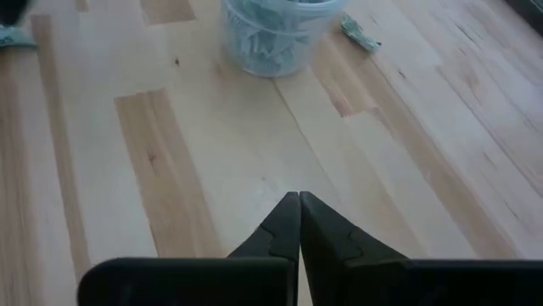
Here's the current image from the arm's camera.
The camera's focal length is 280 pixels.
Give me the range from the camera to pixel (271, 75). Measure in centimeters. 24.9
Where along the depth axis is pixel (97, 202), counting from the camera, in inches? 7.0
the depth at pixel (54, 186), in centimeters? 17.5
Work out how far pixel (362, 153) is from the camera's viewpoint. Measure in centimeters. 24.1
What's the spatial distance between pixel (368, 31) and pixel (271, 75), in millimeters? 154
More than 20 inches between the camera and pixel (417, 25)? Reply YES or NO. NO.
